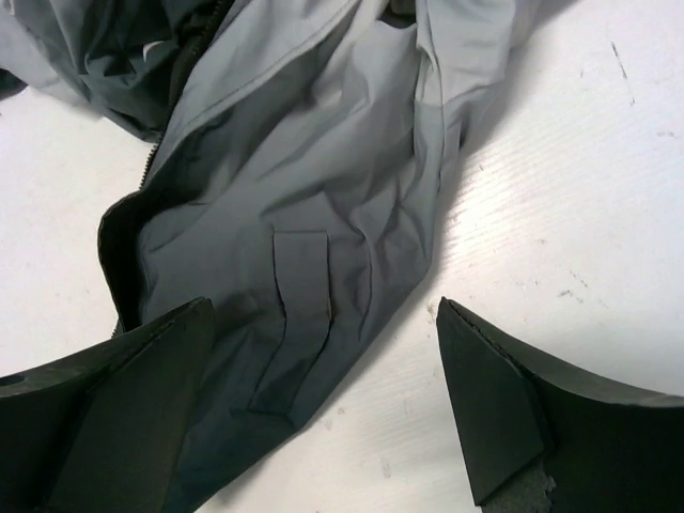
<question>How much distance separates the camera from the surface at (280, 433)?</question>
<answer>About 307 mm</answer>
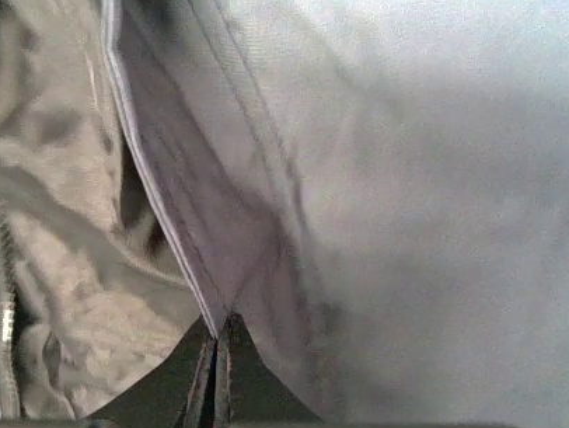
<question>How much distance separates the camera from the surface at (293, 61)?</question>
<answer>About 163 mm</answer>
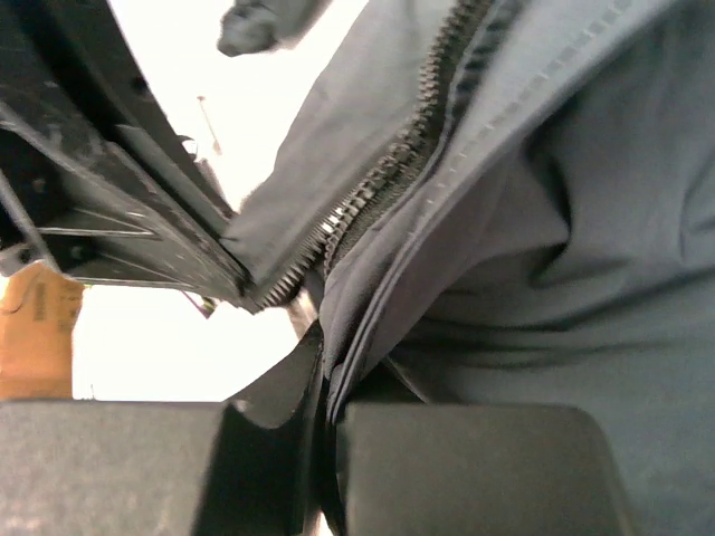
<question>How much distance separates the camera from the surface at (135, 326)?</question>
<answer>About 675 mm</answer>
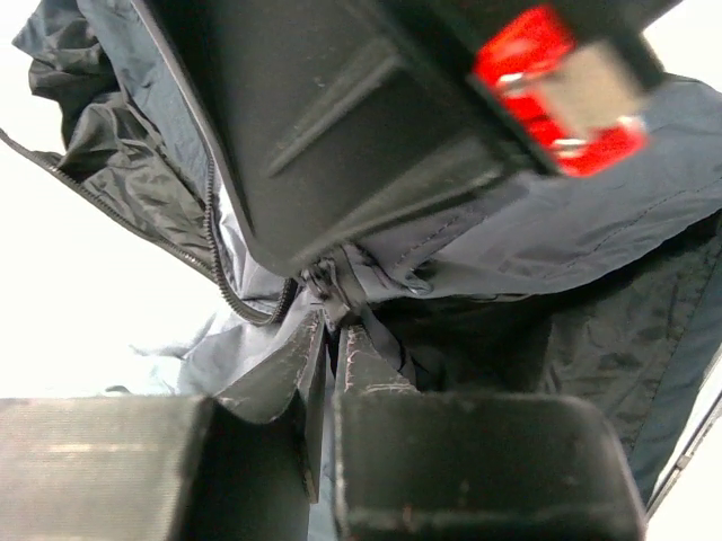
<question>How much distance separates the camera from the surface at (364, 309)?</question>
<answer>About 148 mm</answer>
